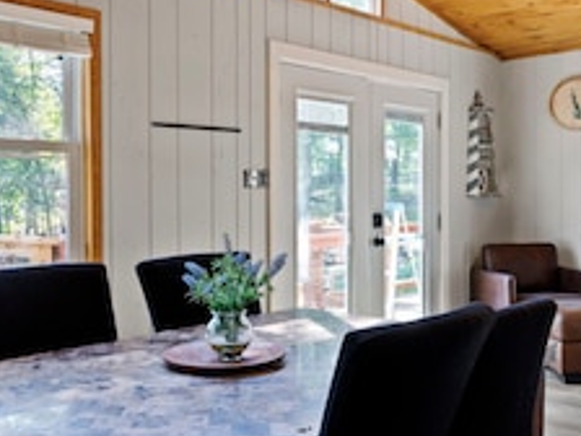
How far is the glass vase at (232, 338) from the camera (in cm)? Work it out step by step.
Edge pixels: (229, 309), (229, 361)
Physical size: about 13.8 cm
Apparent size = 361 - 309 = 52 px
Focal length: about 780 px
Depth = focal length * physical size / apparent size = 780 * 13.8 / 52 = 207.0 cm
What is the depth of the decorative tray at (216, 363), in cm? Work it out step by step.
Edge pixels: (162, 357), (285, 357)
Physical size: about 32.5 cm
Apparent size = 285 - 162 = 123 px
Depth = focal length * physical size / apparent size = 780 * 32.5 / 123 = 206.1 cm
